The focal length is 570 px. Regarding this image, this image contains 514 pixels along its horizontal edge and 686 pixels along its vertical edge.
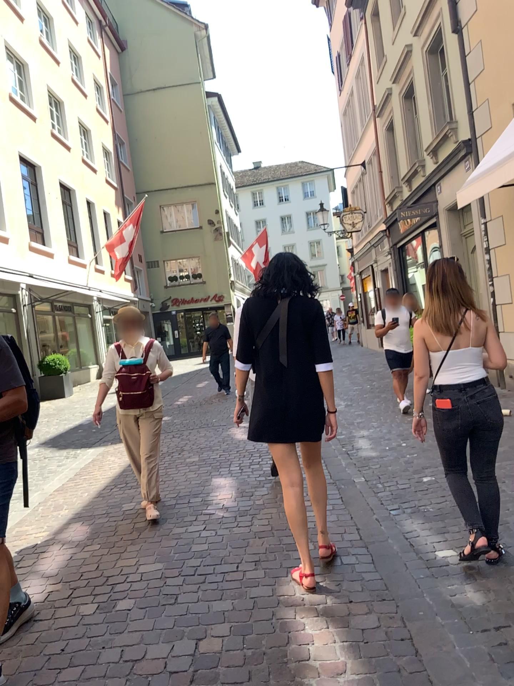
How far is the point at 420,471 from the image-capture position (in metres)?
4.65

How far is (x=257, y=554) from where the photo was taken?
129 inches

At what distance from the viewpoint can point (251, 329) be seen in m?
3.02

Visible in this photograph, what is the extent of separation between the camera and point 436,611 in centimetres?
253

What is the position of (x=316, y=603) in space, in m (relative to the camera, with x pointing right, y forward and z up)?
(0.27, 2.68, -1.22)

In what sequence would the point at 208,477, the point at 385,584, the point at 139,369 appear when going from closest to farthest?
the point at 385,584 → the point at 139,369 → the point at 208,477

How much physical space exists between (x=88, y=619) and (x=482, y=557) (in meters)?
1.93

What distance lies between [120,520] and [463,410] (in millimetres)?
2560

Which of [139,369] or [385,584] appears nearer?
[385,584]

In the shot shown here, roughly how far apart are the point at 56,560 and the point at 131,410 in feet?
3.73

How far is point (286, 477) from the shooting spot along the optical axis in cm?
293

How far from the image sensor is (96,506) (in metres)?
4.53

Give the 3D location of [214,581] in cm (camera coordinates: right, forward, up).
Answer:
(-23, 298, -125)

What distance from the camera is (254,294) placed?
9.82 ft

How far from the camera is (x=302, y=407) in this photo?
287cm

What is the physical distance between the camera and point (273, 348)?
9.44 feet

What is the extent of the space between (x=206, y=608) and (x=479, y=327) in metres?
1.90

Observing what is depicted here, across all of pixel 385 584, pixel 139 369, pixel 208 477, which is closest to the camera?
pixel 385 584

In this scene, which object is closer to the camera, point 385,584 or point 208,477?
point 385,584

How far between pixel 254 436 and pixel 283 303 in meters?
0.69

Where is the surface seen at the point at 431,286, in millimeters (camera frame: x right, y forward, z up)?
(882, 2922, 276)

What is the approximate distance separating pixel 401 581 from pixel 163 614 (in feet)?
3.83
